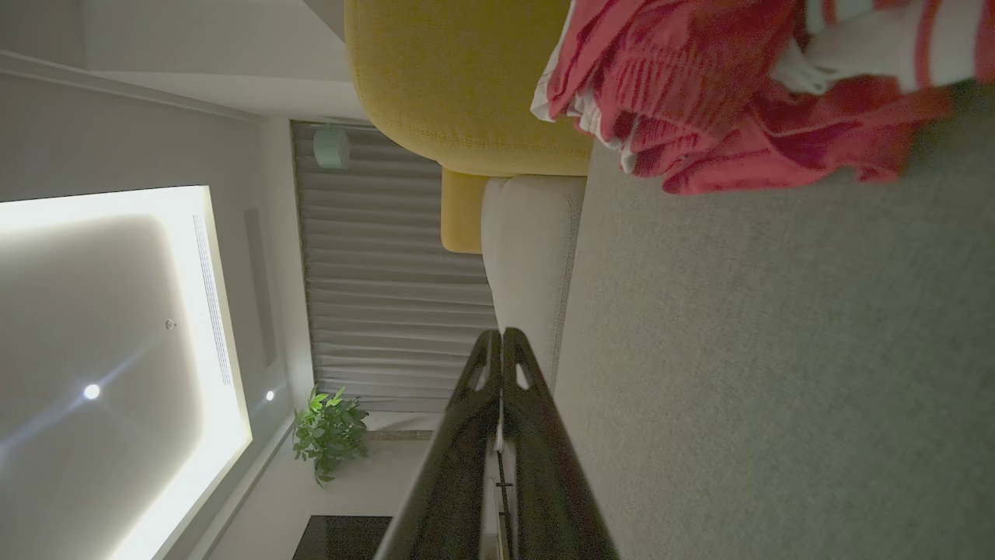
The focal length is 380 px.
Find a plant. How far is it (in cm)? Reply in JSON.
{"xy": [329, 428], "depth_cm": 356.3}
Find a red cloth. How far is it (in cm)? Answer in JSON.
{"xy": [672, 57], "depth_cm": 10.4}
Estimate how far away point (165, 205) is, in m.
2.428
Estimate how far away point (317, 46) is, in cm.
159.9
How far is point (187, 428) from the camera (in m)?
2.818
